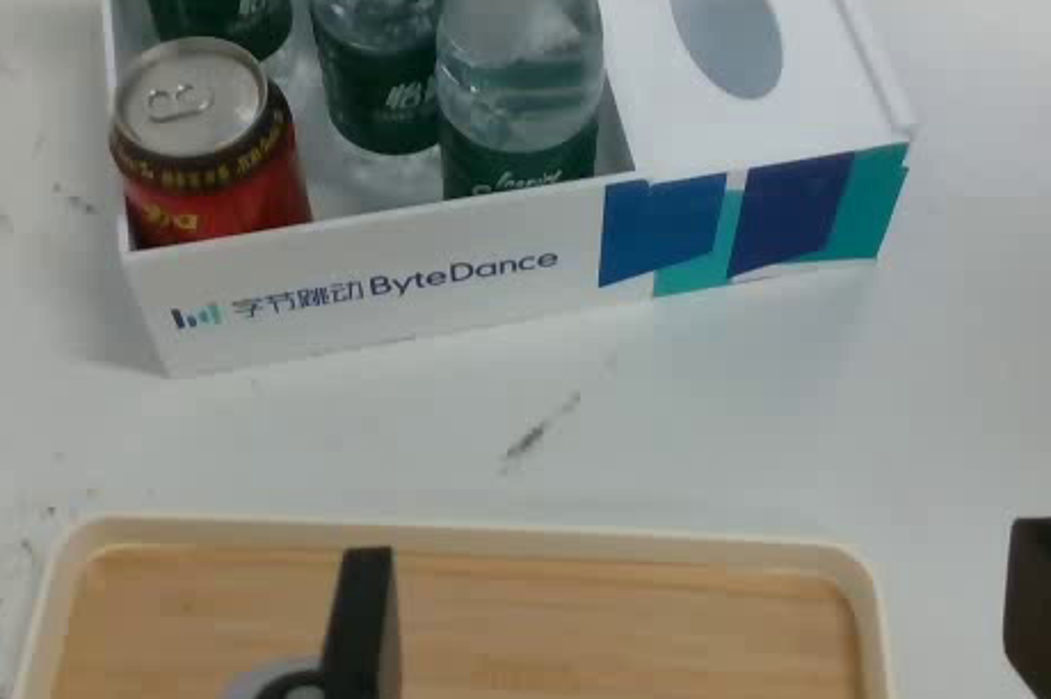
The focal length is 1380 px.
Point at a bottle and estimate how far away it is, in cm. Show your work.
Position in the image: (519, 83)
Endpoints: (439, 34), (598, 25)
Span in pixels = sqrt((598 - 439)^2 + (34 - 25)^2) = 159 px
True span ≈ 5.4 cm
Distance = focal length * true span / span in pixels = 1380 * 5.4 / 159 = 46.9 cm
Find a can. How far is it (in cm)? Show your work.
Position in the image: (204, 142)
Endpoints: (181, 39), (222, 236)
Span in pixels = sqrt((222 - 181)^2 + (236 - 39)^2) = 201 px
True span ≈ 7.1 cm
Distance = focal length * true span / span in pixels = 1380 * 7.1 / 201 = 48.7 cm
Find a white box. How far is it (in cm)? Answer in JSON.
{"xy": [748, 186], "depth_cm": 52.0}
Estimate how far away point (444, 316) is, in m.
0.555
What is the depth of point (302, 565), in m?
0.511
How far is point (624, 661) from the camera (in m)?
0.488
